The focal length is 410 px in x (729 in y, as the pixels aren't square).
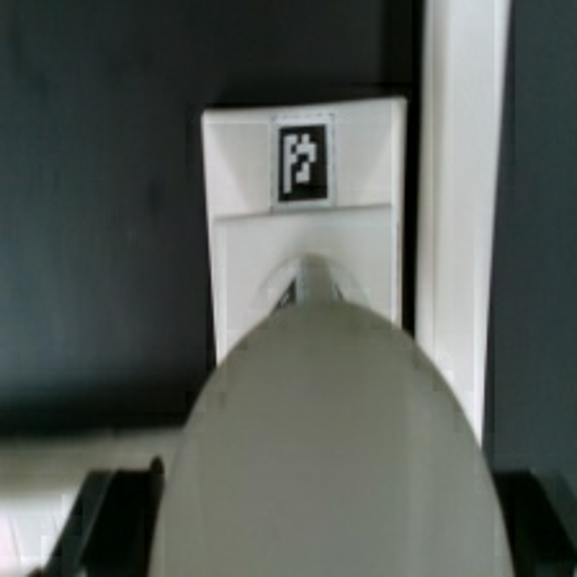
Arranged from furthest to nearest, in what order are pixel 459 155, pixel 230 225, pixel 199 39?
pixel 199 39, pixel 459 155, pixel 230 225

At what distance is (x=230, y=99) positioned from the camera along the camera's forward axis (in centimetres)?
18.0

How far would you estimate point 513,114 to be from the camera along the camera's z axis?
179mm

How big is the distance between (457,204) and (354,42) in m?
0.059

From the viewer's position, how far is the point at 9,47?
0.584 feet

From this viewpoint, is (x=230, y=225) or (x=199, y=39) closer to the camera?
(x=230, y=225)

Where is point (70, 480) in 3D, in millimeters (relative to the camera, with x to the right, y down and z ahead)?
(-102, 51, 187)

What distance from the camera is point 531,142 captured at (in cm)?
18.1

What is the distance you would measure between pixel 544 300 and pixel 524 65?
0.205 ft

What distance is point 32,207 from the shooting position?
189mm

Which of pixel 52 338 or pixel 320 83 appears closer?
pixel 320 83

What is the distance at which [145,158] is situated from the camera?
7.27 inches

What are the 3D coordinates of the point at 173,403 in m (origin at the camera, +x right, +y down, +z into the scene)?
(-0.059, 0.034, 0.203)

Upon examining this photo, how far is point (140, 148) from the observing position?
0.184m

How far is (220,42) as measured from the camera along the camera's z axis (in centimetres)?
17.6

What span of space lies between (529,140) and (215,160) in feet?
0.453

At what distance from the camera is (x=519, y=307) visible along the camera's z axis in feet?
0.634

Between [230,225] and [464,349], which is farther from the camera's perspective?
[464,349]

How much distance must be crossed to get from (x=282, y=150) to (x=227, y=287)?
54 millimetres

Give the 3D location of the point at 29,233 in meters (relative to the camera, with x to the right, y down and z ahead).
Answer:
(-0.123, -0.013, 0.191)

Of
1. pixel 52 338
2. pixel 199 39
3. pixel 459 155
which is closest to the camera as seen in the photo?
pixel 459 155

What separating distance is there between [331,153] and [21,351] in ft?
0.525

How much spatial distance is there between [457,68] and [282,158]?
2.70 inches
